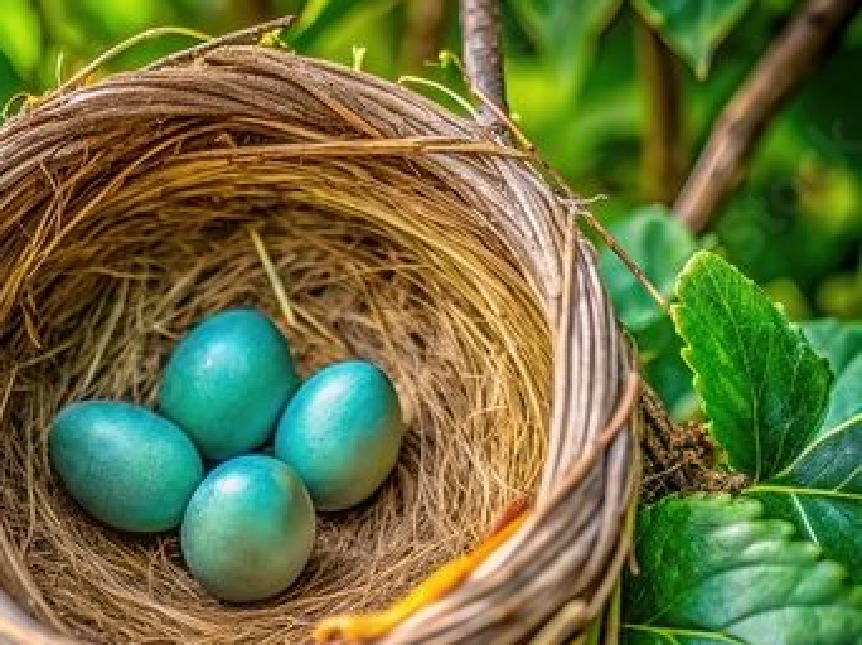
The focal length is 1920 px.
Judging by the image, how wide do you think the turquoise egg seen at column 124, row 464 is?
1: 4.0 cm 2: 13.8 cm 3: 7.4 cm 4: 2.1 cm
4
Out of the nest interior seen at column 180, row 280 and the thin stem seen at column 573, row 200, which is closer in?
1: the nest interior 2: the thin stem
2
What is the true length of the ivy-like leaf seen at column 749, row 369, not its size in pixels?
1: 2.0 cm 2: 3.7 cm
2
